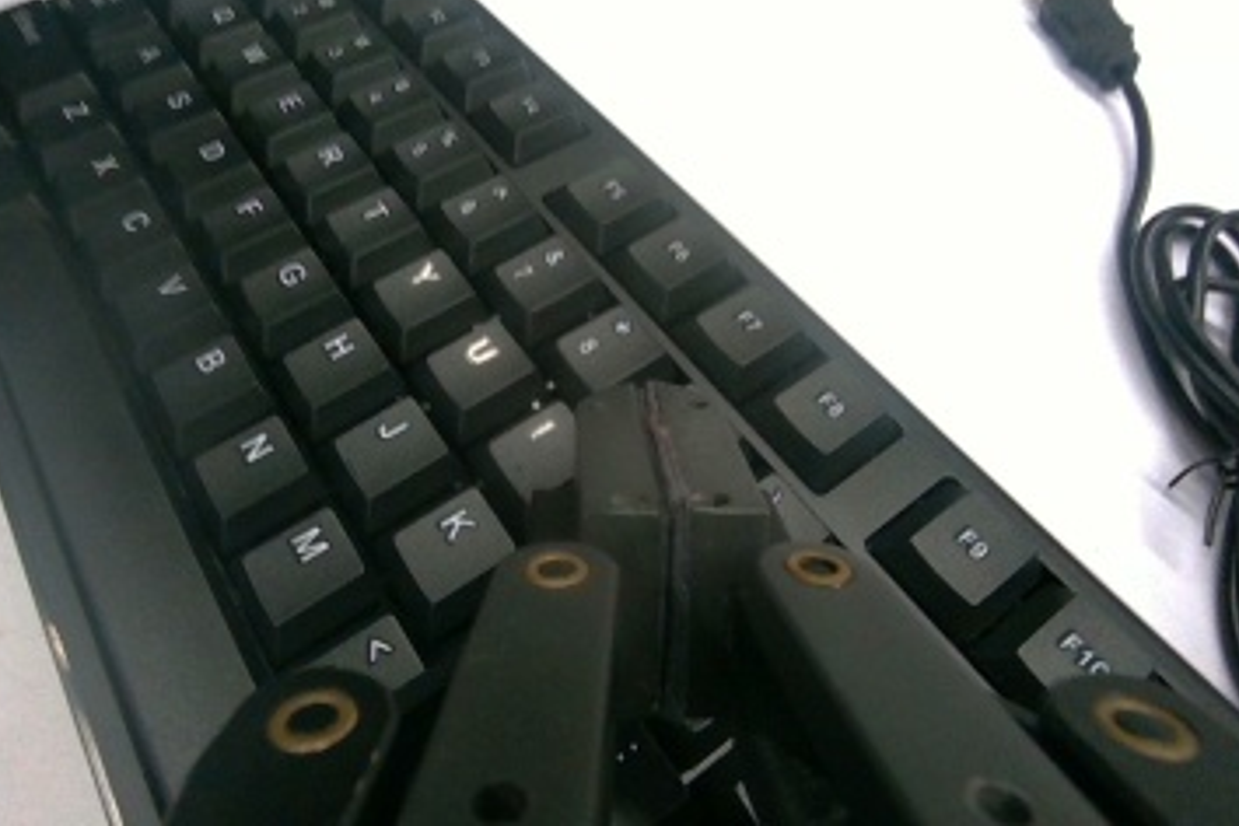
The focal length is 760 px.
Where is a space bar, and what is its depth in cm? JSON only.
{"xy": [180, 677], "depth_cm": 10.1}
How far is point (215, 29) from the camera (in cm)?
17.0
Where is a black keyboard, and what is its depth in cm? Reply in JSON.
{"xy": [309, 246], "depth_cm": 14.3}
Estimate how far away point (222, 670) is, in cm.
10.1
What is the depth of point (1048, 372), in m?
0.151
